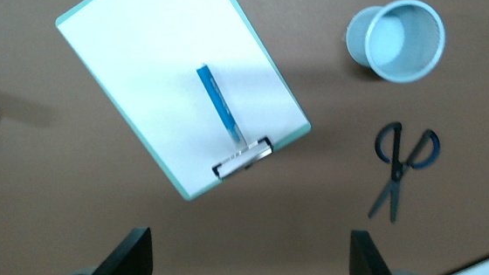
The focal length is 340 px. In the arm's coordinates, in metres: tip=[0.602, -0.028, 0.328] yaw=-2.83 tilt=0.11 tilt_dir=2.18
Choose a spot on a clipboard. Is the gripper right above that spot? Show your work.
Clipboard: at (170, 17)
Where the gripper would land: (259, 108)
Error right in the picture: about -0.116 m
Error up in the picture: about 0.126 m
Picture right, in the arm's axes = (cos(yaw), sin(yaw)) = (cos(-2.83), sin(-2.83)) = (-0.952, -0.307)
Picture up, in the arm's axes = (-sin(yaw), cos(yaw)) = (0.307, -0.952)
Move = error right * picture right + error up * picture up = -0.116 * (-0.952, -0.307) + 0.126 * (0.307, -0.952) = (0.149, -0.084) m
Target = tip + move = (0.602, -0.028) + (0.149, -0.084) = (0.751, -0.112) m
Distance to move = sqrt(0.149^2 + (-0.084)^2) = 0.171 m
Lined up (within 0.02 m)? 0.171 >= 0.02, so no
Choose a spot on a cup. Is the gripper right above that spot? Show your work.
Cup: at (395, 39)
Where the gripper would land: (259, 108)
Error right in the picture: about 0.188 m
Error up in the picture: about 0.094 m
Picture right, in the arm's axes = (cos(yaw), sin(yaw)) = (cos(-2.83), sin(-2.83)) = (-0.952, -0.307)
Picture up, in the arm's axes = (-sin(yaw), cos(yaw)) = (0.307, -0.952)
Move = error right * picture right + error up * picture up = 0.188 * (-0.952, -0.307) + 0.094 * (0.307, -0.952) = (-0.150, -0.147) m
Target = tip + move = (0.602, -0.028) + (-0.150, -0.147) = (0.452, -0.175) m
Distance to move = sqrt((-0.150)^2 + (-0.147)^2) = 0.210 m
Lined up (within 0.02 m)? 0.210 >= 0.02, so no
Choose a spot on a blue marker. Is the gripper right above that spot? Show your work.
Blue marker: at (205, 75)
Where the gripper would land: (259, 108)
Error right in the picture: about -0.071 m
Error up in the picture: about 0.049 m
Picture right, in the arm's axes = (cos(yaw), sin(yaw)) = (cos(-2.83), sin(-2.83)) = (-0.952, -0.307)
Picture up, in the arm's axes = (-sin(yaw), cos(yaw)) = (0.307, -0.952)
Move = error right * picture right + error up * picture up = -0.071 * (-0.952, -0.307) + 0.049 * (0.307, -0.952) = (0.083, -0.025) m
Target = tip + move = (0.602, -0.028) + (0.083, -0.025) = (0.685, -0.053) m
Distance to move = sqrt(0.083^2 + (-0.025)^2) = 0.087 m
Lined up (within 0.02 m)? 0.087 >= 0.02, so no
